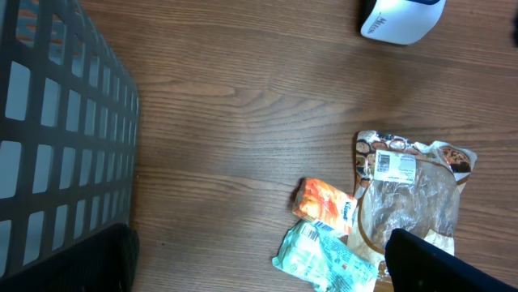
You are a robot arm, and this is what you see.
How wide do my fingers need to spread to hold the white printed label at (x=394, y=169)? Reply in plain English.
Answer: My estimate is 0.050 m.
